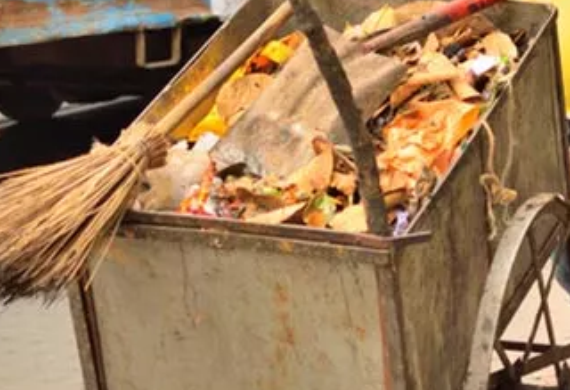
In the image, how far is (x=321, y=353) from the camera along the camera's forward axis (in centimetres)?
404

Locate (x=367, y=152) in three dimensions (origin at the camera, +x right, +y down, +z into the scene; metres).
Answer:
(0.15, -0.08, 3.88)

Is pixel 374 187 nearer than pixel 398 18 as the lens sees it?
Yes

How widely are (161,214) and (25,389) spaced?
8.40 ft

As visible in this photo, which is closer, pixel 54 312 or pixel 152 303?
pixel 152 303

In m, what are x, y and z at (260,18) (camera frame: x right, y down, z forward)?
(-0.05, -0.39, 4.71)

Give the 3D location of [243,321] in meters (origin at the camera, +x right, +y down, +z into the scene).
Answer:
(-0.08, 0.24, 4.09)

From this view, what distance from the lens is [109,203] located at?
13.1 ft

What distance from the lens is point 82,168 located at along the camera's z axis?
13.4 ft

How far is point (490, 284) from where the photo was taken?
4.19 metres

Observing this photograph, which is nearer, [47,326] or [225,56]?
[225,56]

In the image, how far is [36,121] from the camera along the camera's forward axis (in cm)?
1144

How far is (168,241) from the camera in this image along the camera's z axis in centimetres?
407

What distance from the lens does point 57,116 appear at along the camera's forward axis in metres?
11.7

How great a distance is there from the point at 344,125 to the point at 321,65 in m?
0.19

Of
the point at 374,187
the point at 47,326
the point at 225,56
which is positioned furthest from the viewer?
the point at 47,326

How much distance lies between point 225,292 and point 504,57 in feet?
2.89

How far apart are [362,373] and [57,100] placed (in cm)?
704

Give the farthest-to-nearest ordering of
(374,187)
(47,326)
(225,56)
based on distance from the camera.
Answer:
1. (47,326)
2. (225,56)
3. (374,187)

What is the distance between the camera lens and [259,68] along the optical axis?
462 cm

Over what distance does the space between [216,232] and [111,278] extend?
30 cm

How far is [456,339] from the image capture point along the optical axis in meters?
4.26

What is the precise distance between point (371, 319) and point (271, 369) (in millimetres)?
263
